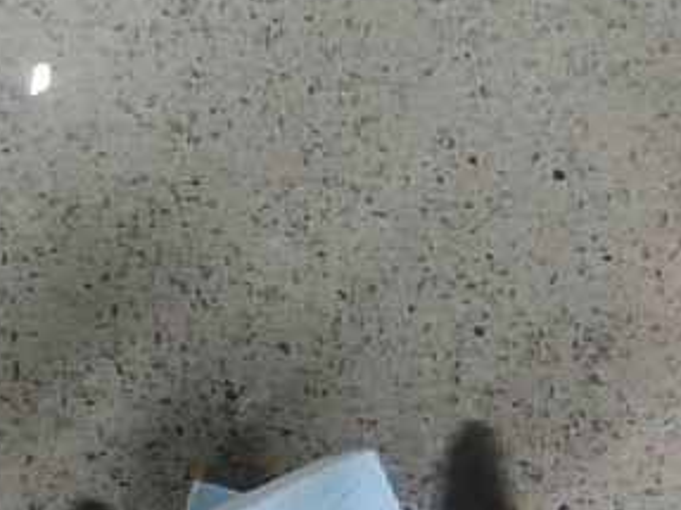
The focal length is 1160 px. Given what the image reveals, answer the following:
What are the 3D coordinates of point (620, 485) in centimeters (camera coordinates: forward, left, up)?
(29.4, -7.1, -5.8)

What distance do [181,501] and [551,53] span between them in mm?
153

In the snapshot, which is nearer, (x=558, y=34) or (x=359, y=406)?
(x=359, y=406)

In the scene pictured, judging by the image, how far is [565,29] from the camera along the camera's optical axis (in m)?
0.319

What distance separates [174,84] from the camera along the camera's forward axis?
0.994 ft

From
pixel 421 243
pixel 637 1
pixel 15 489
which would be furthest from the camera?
pixel 637 1

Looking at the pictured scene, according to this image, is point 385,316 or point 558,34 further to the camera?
point 558,34

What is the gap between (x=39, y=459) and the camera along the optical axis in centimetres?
27.9

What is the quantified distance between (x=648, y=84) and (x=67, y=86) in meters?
0.153

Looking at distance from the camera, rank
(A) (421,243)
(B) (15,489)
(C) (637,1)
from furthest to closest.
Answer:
(C) (637,1) → (A) (421,243) → (B) (15,489)

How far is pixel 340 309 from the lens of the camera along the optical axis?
0.969 feet

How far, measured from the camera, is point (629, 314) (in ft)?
0.996

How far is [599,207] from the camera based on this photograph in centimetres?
30.9

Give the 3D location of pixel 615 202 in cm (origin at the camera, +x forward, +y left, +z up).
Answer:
(31.0, -7.2, 1.3)

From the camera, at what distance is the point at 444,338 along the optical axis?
0.297m

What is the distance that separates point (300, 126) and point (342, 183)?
19 mm

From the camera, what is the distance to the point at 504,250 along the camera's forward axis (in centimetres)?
30.4

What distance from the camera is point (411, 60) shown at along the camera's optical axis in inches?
12.28

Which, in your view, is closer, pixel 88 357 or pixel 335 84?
pixel 88 357

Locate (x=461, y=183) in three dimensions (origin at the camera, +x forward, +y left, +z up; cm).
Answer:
(30.6, -3.2, 1.8)
